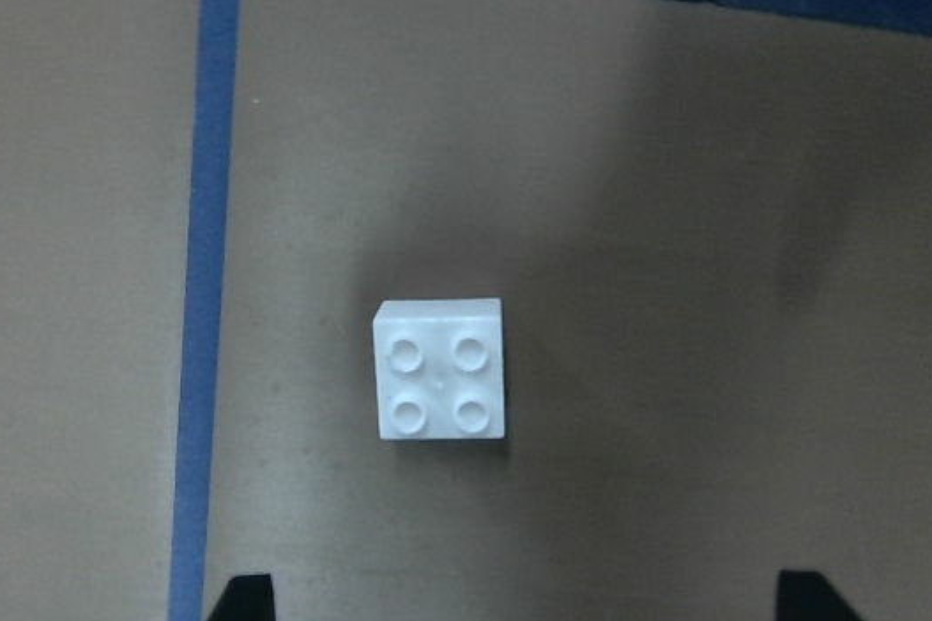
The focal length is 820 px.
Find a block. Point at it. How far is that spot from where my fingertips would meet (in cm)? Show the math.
Where the fingertips would meet: at (529, 579), depth ≈ 16.0 cm
Block: at (439, 354), depth ≈ 18.8 cm
Forward = object depth − fingertip depth = 18.8 − 16.0 = 2.8 cm
Right of the fingertips ≈ -1.9 cm
Down from the fingertips ≈ -4.2 cm
Straight-line distance = √(forward² + right² + down²) = √(2.8² + (-1.9)² + (-4.2)²) = 5.4 cm
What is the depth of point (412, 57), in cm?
17.7
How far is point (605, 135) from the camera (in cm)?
17.9
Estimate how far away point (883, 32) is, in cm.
17.4
